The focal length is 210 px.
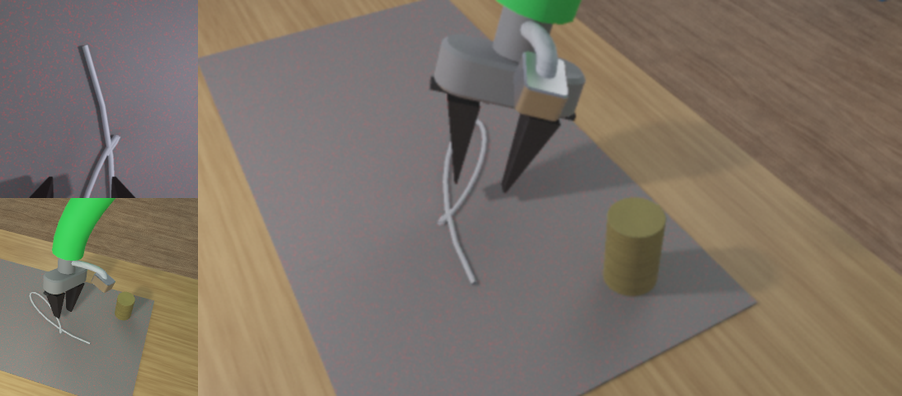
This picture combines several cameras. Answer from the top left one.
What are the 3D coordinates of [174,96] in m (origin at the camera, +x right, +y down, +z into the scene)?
(0.068, -0.003, 0.197)

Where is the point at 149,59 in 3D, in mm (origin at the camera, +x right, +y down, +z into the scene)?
(43, -34, 183)

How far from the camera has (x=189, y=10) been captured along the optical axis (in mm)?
195

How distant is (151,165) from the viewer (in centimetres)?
19.5

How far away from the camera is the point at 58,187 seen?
0.533 feet

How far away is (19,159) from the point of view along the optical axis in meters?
0.15

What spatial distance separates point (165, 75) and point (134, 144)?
6.7 cm

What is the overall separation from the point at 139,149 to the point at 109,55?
8.5 centimetres

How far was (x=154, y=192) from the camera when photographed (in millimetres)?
198

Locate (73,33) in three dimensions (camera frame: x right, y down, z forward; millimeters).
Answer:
(-19, -48, 157)

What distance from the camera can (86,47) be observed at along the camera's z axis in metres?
0.16

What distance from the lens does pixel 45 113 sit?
0.504 feet

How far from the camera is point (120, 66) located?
0.17m

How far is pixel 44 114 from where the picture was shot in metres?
0.15
